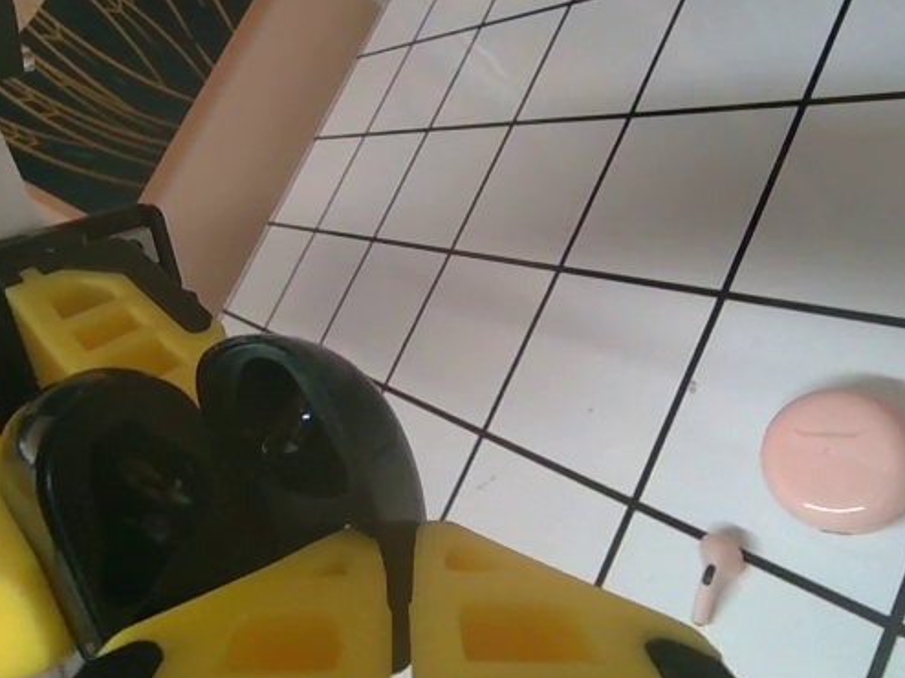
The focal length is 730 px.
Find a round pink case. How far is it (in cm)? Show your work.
Position in the image: (845, 464)
Edge pixels: (791, 513), (892, 412)
Span in the image = √((892 - 791)² + (513 - 412)²) = 143 px
True span ≈ 4.6 cm
Distance from the camera = focal length × true span / span in the image = 730 × 4.6 / 143 = 23.5 cm
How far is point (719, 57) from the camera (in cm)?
38.4
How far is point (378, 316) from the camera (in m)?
0.515
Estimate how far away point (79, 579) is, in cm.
7.8
